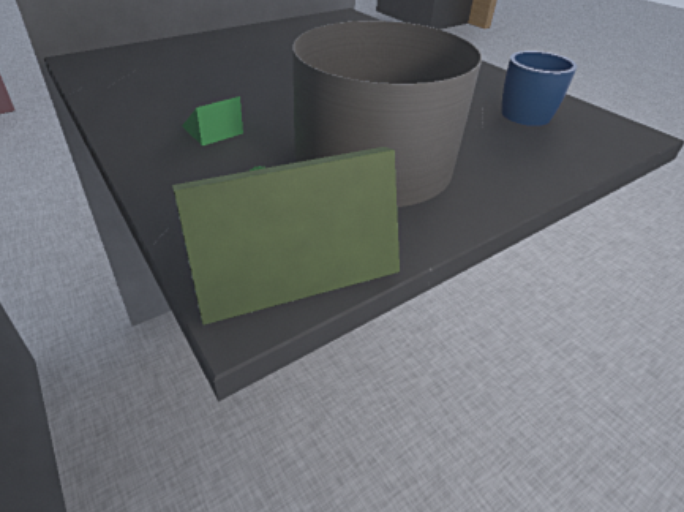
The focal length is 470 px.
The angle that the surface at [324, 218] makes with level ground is 70°.
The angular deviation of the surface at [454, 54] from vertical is 0°.
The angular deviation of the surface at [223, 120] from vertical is 0°.
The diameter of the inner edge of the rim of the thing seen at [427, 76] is 18.2 cm.
